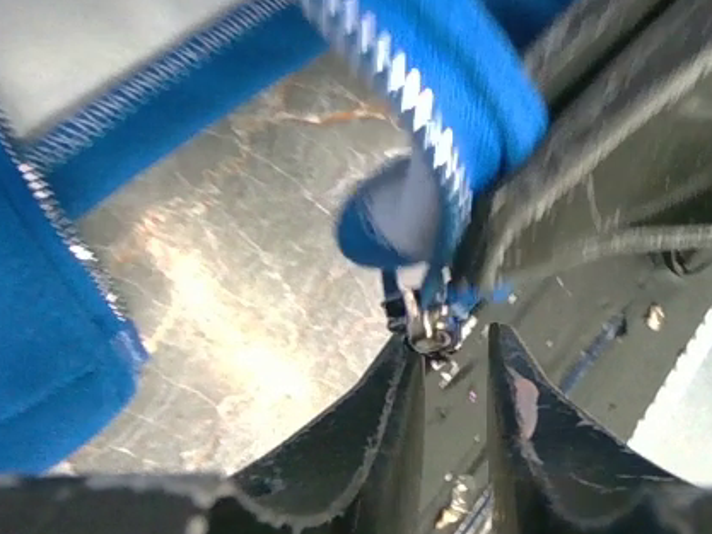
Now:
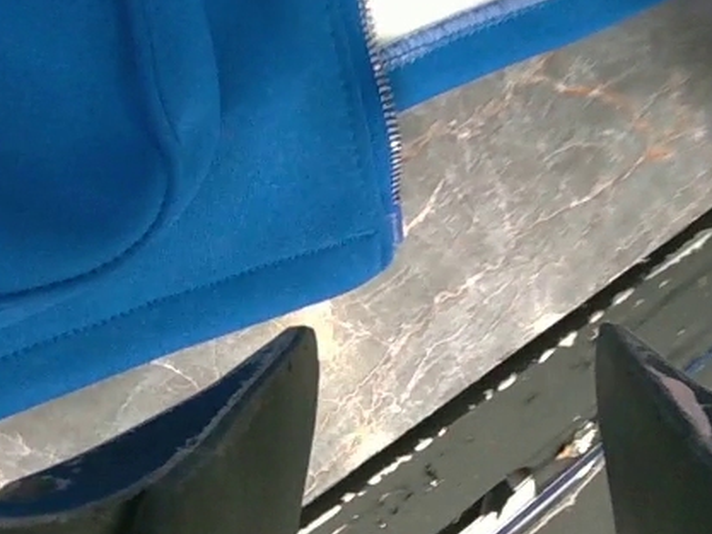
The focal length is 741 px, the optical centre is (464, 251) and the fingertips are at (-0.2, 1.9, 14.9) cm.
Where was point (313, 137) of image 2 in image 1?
out of view
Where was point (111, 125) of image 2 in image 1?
out of view
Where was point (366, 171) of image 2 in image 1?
[57, 297]
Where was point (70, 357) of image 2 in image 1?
out of view
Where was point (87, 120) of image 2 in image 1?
out of view
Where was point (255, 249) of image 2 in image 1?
out of view
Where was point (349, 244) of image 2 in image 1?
[60, 394]
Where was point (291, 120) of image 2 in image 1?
out of view
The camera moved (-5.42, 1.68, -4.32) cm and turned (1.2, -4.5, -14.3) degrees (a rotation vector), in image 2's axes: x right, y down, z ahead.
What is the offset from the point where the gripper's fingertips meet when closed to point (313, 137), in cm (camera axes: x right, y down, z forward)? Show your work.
Same point in image 1: out of view, so can't triangulate
Depth ≈ 21.3 cm
Right of the camera = (x - centre x) · depth / focal length = (313 - 464) · 21.3 / 741 = -4.3 cm
Down from the camera = (y - centre y) · depth / focal length = (137 - 251) · 21.3 / 741 = -3.3 cm
Offset = (right, down, depth) - fingertips = (-4.3, -3.3, 21.3) - (-0.2, 1.9, 14.9) = (-4.1, -5.2, 6.4) cm
Would the fingertips close on that exact spot? no
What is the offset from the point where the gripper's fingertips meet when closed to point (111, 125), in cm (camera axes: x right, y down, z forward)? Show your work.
Same point in image 1: out of view, so can't triangulate
Depth ≈ 16.7 cm
Right of the camera = (x - centre x) · depth / focal length = (111 - 464) · 16.7 / 741 = -8.0 cm
Down from the camera = (y - centre y) · depth / focal length = (125 - 251) · 16.7 / 741 = -2.8 cm
Offset = (right, down, depth) - fingertips = (-8.0, -2.8, 16.7) - (-0.2, 1.9, 14.9) = (-7.8, -4.7, 1.8) cm
Would the fingertips close on that exact spot? no
